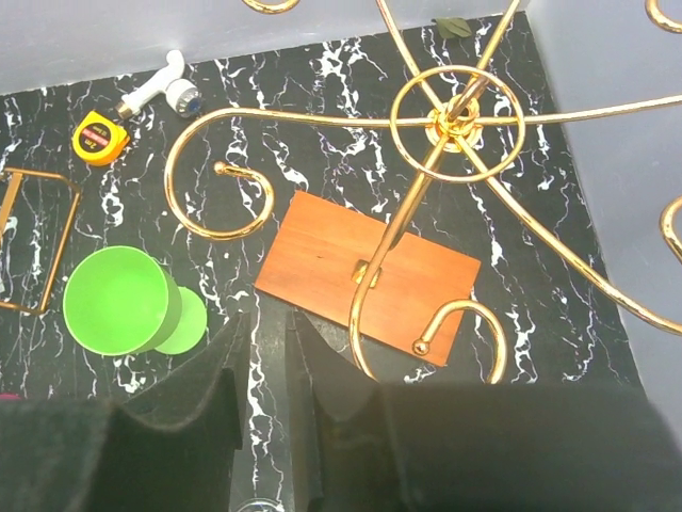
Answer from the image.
### The gold rack at (455, 123) on the left side of the tool?
No

### Determine if the wooden block at (329, 235) is positioned left of the end effector.
No

### If we only count the gripper's forward direction, how far is the wooden block at (329, 235) from the fingertips, in cm?
Approximately 26.2 cm

### how far till the fingertips are even with the gold rack at (455, 123)
I need it in cm.
Approximately 9.0 cm

